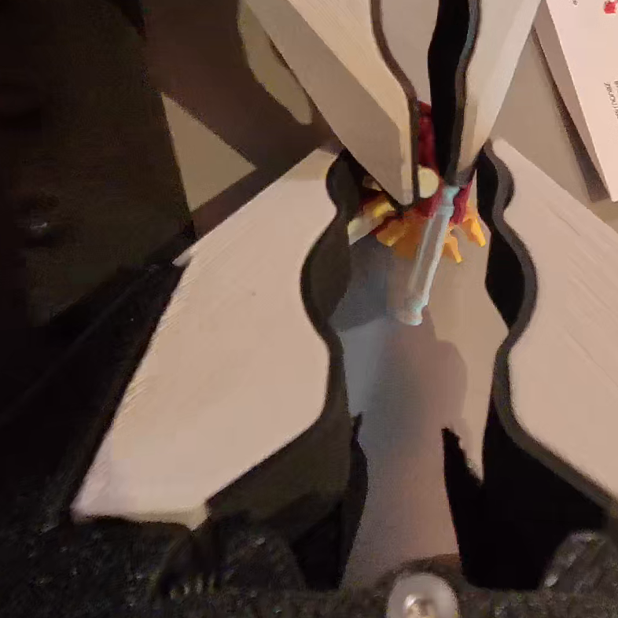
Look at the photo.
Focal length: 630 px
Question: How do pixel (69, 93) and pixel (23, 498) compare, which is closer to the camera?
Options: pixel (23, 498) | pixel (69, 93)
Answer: pixel (23, 498)

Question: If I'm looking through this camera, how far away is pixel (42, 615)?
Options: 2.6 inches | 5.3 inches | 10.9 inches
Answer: 2.6 inches

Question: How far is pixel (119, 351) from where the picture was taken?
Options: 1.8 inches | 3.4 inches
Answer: 3.4 inches

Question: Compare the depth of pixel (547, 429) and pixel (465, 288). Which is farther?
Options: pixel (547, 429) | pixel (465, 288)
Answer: pixel (465, 288)

